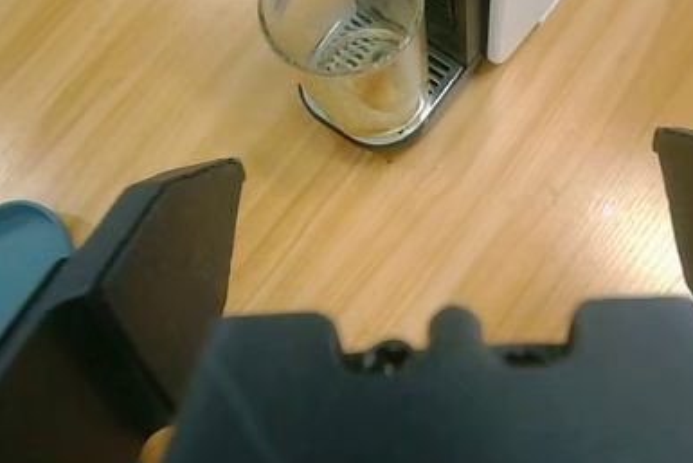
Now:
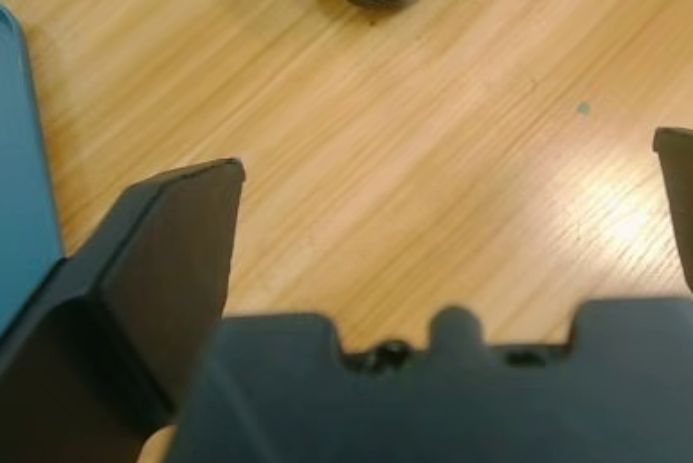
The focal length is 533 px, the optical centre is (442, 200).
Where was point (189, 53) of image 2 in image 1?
hidden
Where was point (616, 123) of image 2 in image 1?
[645, 219]
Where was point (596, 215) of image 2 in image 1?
hidden
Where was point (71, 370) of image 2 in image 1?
on the gripper
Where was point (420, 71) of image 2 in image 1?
[443, 200]
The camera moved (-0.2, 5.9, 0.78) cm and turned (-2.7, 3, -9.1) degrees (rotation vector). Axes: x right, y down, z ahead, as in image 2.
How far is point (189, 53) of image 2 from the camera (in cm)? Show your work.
Match in image 1: hidden, so can't triangulate
Estimated depth: about 30.8 cm
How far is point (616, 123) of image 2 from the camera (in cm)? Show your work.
Match in image 1: (645, 219)
Lens distortion: small
Corrected for the turn = (645, 219) rotated by (2.7, -3, 9.1) degrees = (610, 223)
Shift in y = 223 - 123 = 100 px
Pixels from centre = 223 - 200 = 23 px
Depth = (focal length * move down - pixels from centre * move ahead) / shift = (533 * 5.9 - 23 * 0.78) / 100 = (3144.7 - 17.94) / 100 = 3126.76 / 100 = 31.3 cm
